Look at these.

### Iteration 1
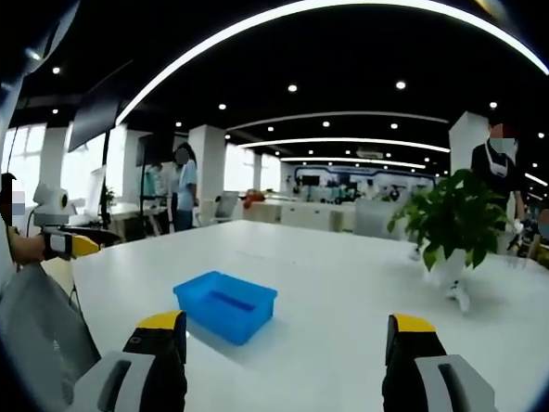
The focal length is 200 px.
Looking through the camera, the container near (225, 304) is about 0.35 m away.
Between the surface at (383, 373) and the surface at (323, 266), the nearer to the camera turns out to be the surface at (383, 373).
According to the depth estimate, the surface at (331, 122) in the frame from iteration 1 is 4.13 m from the camera.
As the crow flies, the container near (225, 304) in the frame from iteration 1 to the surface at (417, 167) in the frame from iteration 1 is 5.56 m.

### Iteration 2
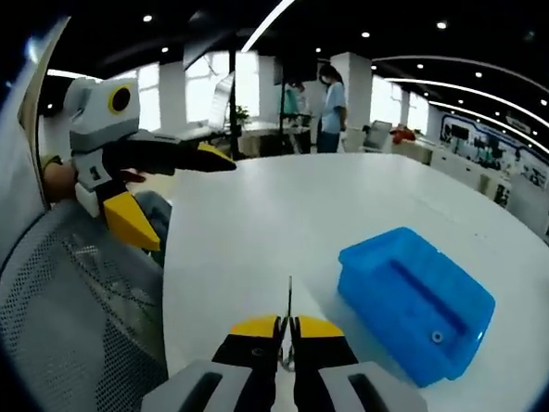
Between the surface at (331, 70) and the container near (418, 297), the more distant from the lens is the surface at (331, 70).

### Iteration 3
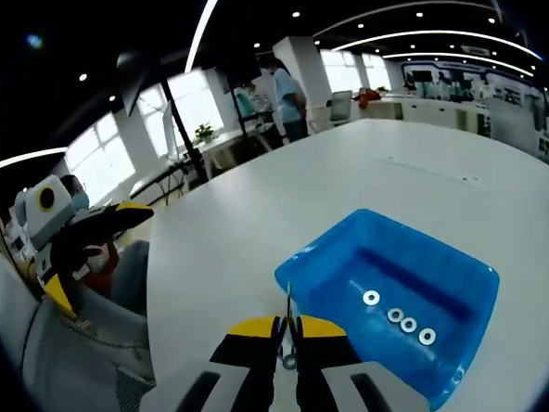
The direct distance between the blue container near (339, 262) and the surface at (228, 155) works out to 2.98 m.
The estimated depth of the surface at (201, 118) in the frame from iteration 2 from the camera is 3.80 m.

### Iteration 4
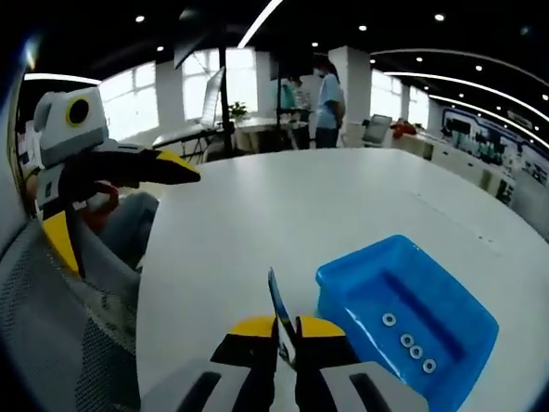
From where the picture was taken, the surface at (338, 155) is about 0.70 m away.
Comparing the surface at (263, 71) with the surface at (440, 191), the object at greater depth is the surface at (263, 71).
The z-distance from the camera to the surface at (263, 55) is 3.50 m.
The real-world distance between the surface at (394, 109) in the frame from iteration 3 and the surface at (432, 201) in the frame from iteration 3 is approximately 2.91 m.
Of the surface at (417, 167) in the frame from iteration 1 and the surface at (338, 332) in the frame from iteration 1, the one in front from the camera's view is the surface at (338, 332) in the frame from iteration 1.
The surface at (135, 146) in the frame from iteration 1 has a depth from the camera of 3.64 m.
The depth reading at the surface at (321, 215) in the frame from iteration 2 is 0.35 m.
